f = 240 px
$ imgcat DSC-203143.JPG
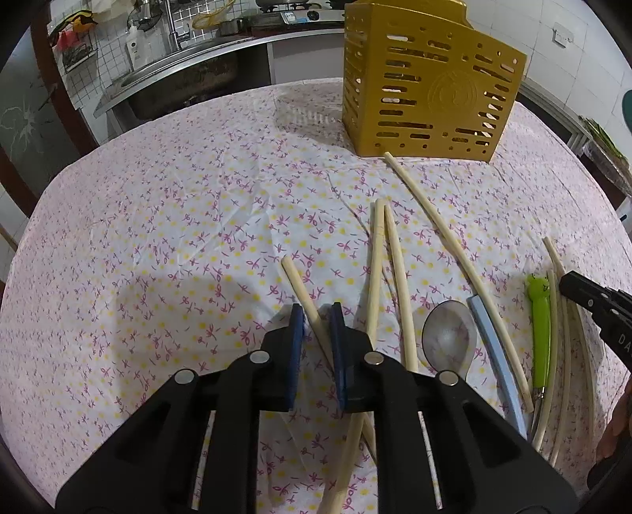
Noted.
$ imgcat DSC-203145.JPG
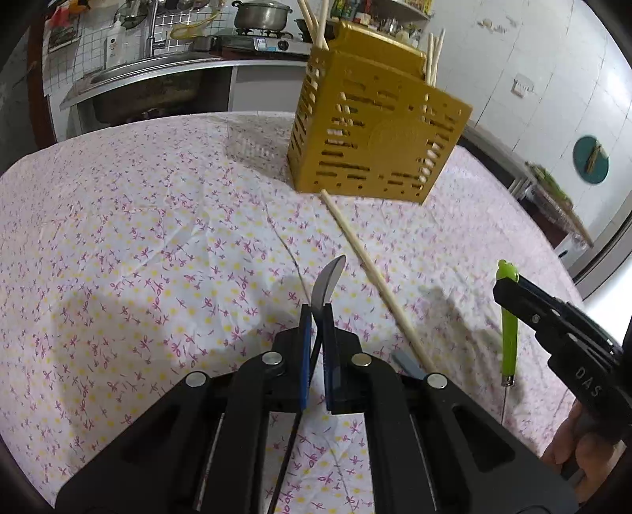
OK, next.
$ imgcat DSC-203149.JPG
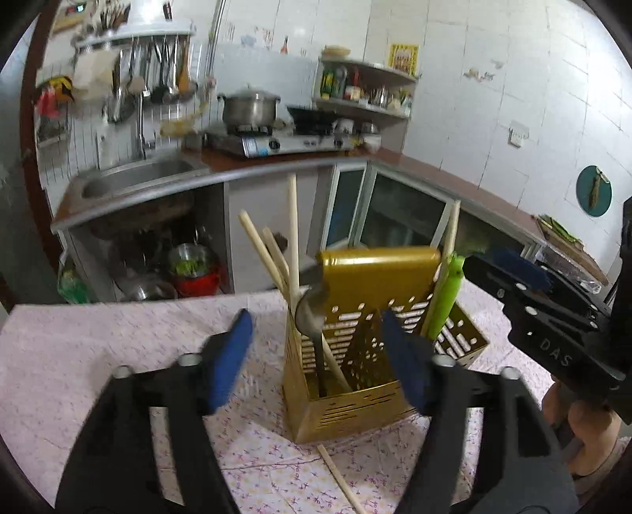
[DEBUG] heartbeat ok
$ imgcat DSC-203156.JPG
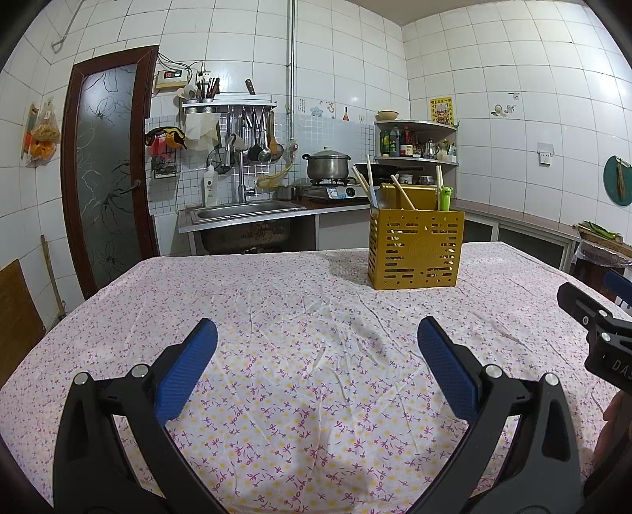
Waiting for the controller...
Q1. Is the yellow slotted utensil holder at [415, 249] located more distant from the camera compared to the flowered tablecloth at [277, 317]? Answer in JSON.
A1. {"value": true}

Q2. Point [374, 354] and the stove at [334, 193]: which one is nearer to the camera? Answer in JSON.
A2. {"value": "point [374, 354]"}

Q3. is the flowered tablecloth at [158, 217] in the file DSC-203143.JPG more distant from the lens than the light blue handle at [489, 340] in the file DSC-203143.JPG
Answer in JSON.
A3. {"value": true}

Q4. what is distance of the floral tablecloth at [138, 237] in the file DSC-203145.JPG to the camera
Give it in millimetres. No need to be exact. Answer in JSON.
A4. {"value_mm": 143}

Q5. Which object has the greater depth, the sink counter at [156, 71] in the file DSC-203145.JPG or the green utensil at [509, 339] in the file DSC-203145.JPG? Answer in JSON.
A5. {"value": "sink counter"}

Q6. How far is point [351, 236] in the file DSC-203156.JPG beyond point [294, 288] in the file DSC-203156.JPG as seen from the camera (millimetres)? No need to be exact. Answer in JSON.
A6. {"value_mm": 966}

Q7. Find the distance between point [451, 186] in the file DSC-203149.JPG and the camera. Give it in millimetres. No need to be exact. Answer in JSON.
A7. {"value_mm": 1147}

